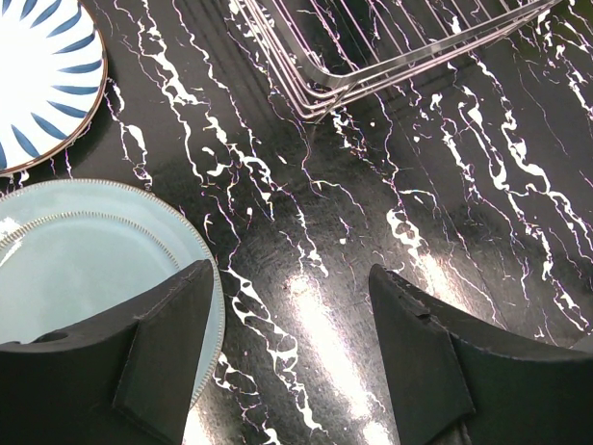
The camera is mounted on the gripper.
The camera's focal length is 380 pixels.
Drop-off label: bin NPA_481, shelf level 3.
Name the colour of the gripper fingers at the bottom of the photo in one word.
Black

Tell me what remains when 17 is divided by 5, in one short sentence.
The remainder is 2.

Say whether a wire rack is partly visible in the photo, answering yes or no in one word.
Yes

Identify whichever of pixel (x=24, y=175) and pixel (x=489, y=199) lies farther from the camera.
pixel (x=489, y=199)

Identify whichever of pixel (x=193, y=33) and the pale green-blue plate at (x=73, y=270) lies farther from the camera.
pixel (x=193, y=33)

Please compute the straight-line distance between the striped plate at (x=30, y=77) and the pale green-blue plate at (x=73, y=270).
approximately 17.3 cm

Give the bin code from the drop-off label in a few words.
Bin NPA_481

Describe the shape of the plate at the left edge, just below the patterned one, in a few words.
Round, partly cut off

